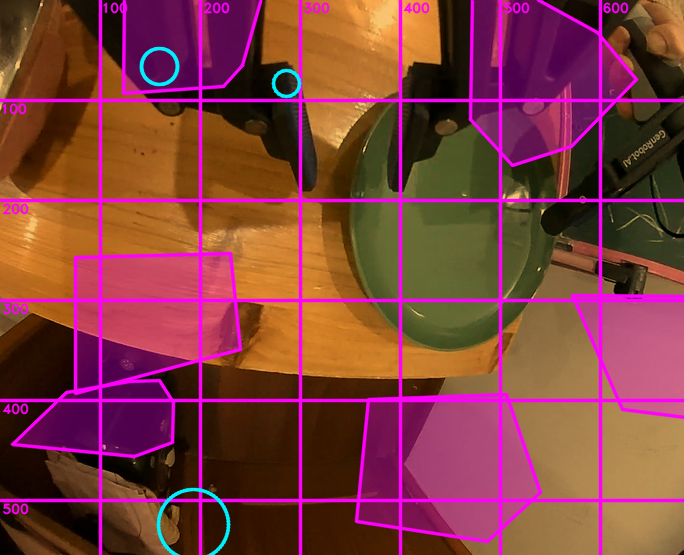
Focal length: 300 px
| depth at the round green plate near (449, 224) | 17.3 cm |
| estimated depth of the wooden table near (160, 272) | 13.3 cm |
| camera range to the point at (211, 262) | 14.1 cm |
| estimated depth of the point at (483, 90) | 5.6 cm |
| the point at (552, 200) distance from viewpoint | 18.2 cm |
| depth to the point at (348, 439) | 108.2 cm |
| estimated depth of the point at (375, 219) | 15.1 cm |
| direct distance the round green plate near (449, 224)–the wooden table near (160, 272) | 17.0 cm |
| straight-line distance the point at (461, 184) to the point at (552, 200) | 9.1 cm |
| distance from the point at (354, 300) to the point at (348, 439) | 112.2 cm |
